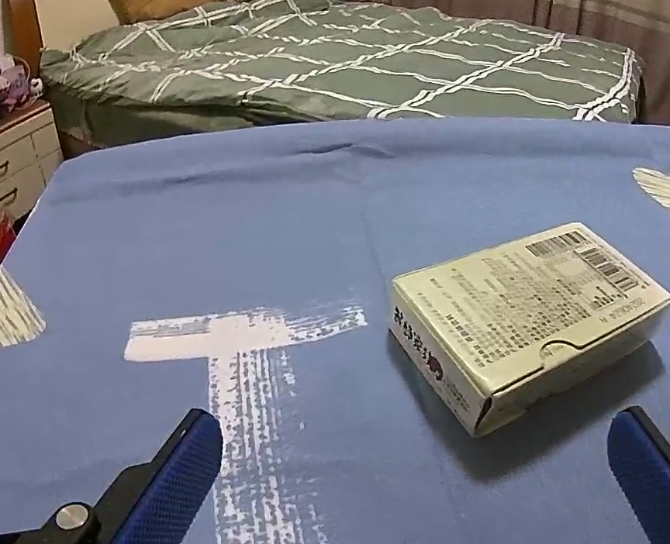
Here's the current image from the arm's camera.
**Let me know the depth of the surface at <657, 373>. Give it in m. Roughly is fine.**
0.19 m

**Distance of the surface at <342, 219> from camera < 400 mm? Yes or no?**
yes

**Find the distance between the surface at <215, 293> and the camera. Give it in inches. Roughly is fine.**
10 in

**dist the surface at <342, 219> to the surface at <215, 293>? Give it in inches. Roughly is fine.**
4 in

